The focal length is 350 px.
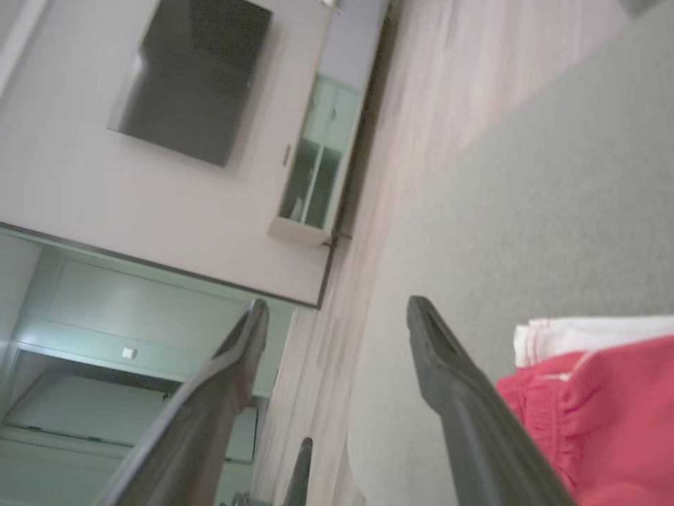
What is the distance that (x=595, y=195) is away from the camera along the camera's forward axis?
231 mm

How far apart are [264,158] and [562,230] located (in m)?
2.37

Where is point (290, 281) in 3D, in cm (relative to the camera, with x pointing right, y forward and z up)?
(-32.3, 238.4, -19.8)

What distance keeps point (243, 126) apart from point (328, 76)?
0.65 meters

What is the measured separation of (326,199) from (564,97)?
6.480 ft

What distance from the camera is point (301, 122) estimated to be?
2221 millimetres

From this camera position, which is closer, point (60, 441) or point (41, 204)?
point (41, 204)

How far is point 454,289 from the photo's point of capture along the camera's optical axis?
353 millimetres

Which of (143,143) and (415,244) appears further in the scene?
(143,143)

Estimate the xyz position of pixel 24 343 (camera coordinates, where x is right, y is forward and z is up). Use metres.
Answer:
(-2.371, 2.483, -0.680)

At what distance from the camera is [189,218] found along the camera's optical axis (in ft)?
7.39

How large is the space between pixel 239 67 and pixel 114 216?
128.4 centimetres

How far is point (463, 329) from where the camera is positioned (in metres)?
0.32

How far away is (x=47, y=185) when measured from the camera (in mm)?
2054

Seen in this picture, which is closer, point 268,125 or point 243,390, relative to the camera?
point 243,390

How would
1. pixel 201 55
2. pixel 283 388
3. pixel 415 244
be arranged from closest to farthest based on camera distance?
1. pixel 415 244
2. pixel 201 55
3. pixel 283 388

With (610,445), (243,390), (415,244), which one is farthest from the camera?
(415,244)

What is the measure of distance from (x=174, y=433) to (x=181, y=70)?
270.8 cm

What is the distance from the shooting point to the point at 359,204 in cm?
225.2

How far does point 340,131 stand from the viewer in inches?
90.27

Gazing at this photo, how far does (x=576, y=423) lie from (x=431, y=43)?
204.5 centimetres

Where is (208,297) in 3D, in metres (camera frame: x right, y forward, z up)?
(-1.120, 2.971, -0.388)

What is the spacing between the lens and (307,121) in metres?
2.23
